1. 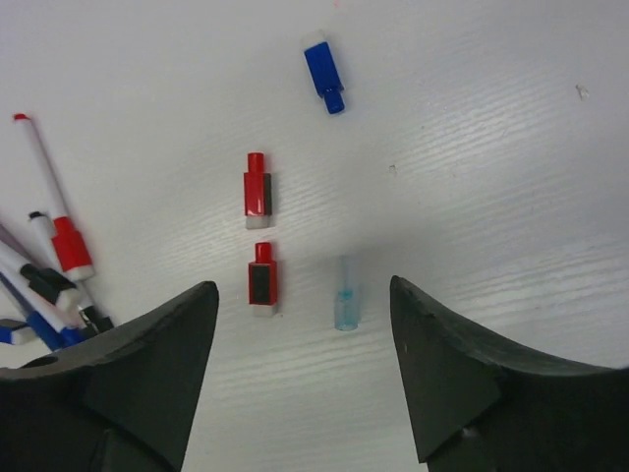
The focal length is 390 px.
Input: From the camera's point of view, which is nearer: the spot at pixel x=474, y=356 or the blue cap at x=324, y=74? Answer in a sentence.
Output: Between the blue cap at x=324, y=74 and the spot at pixel x=474, y=356, the nearer to the camera turns out to be the spot at pixel x=474, y=356.
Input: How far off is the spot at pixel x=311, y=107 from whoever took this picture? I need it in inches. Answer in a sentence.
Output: The distance from the camera to the spot at pixel x=311, y=107 is 8.0 inches.
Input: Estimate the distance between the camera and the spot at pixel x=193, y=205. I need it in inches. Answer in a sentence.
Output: The spot at pixel x=193, y=205 has a depth from the camera of 8.8 inches.
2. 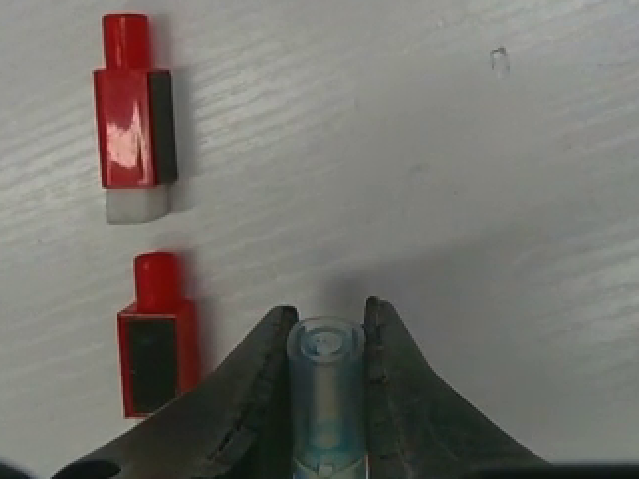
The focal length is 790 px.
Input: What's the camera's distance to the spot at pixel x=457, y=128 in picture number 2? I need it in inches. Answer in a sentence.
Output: The distance between the lens and the spot at pixel x=457, y=128 in picture number 2 is 6.0 inches.
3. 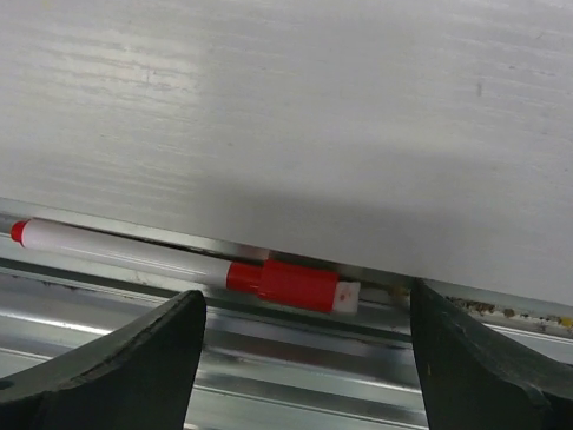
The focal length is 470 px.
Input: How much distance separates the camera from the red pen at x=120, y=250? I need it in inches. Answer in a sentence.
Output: Relative to the camera, the red pen at x=120, y=250 sits at a depth of 5.6 inches.
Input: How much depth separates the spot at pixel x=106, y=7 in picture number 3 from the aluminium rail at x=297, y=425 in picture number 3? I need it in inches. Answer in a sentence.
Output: Taking the spot at pixel x=106, y=7 in picture number 3 as the reference, the aluminium rail at x=297, y=425 in picture number 3 is farther away by 2.2 inches.
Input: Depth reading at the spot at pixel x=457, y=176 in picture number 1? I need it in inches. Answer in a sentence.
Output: The camera sees the spot at pixel x=457, y=176 in picture number 1 at a depth of 7.5 inches.
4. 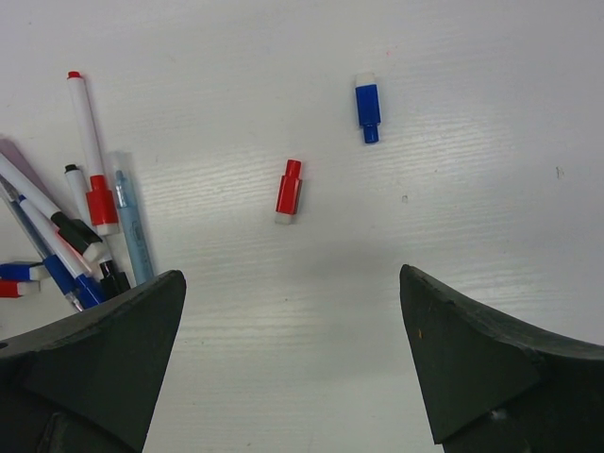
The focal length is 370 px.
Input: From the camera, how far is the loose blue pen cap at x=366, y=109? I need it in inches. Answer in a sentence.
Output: The camera is separated from the loose blue pen cap at x=366, y=109 by 8.7 inches.
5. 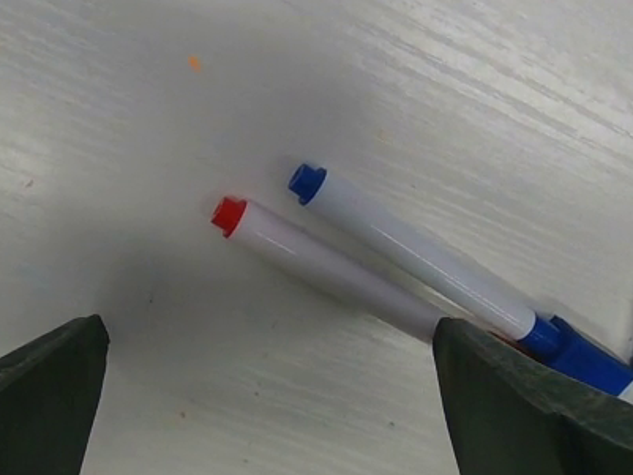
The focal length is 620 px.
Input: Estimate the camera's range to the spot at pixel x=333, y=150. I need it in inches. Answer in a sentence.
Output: The spot at pixel x=333, y=150 appears at a camera distance of 5.6 inches.
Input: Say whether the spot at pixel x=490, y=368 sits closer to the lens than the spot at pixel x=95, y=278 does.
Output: yes
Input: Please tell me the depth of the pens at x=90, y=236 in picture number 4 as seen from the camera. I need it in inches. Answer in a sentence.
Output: Looking through the camera, the pens at x=90, y=236 in picture number 4 is about 9.5 inches away.
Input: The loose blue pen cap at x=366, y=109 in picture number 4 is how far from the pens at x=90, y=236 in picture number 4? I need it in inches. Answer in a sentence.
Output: The distance from the pens at x=90, y=236 in picture number 4 to the loose blue pen cap at x=366, y=109 in picture number 4 is 7.6 inches.
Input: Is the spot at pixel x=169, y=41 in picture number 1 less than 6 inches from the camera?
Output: no
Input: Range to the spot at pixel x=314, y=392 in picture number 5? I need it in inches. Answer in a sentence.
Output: From the lens, the spot at pixel x=314, y=392 in picture number 5 is about 6.5 inches away.
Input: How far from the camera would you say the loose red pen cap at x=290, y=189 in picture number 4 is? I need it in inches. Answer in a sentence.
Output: The loose red pen cap at x=290, y=189 in picture number 4 appears at a camera distance of 9.1 inches.
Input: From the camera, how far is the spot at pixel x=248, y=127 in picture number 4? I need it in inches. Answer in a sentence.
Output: Relative to the camera, the spot at pixel x=248, y=127 in picture number 4 sits at a depth of 9.5 inches.
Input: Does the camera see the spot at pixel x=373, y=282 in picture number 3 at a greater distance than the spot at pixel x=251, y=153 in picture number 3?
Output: yes
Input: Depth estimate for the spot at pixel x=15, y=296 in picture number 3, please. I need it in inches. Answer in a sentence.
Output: The z-distance from the camera to the spot at pixel x=15, y=296 in picture number 3 is 6.2 inches.
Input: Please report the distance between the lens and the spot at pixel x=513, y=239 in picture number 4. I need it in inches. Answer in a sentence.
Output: The picture puts the spot at pixel x=513, y=239 in picture number 4 at a depth of 9.0 inches.
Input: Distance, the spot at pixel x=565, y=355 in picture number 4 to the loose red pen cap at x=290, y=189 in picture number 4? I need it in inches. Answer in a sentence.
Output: A string stretched from the spot at pixel x=565, y=355 in picture number 4 to the loose red pen cap at x=290, y=189 in picture number 4 would measure 7.2 inches.
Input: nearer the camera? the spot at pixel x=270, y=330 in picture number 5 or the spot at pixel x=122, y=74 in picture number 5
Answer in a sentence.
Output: Of the spot at pixel x=270, y=330 in picture number 5 and the spot at pixel x=122, y=74 in picture number 5, the lower depth value goes to the spot at pixel x=122, y=74 in picture number 5.
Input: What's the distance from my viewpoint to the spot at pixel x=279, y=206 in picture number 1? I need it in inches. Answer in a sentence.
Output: The depth at the spot at pixel x=279, y=206 in picture number 1 is 8.4 inches.
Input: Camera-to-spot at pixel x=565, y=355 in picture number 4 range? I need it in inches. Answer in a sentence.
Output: The spot at pixel x=565, y=355 in picture number 4 sits 2.4 inches from the camera.
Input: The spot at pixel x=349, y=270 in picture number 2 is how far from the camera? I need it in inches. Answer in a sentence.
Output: The camera is separated from the spot at pixel x=349, y=270 in picture number 2 by 6.4 inches.
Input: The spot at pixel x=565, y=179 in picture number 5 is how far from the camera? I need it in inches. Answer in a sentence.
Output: The camera is separated from the spot at pixel x=565, y=179 in picture number 5 by 6.0 inches.
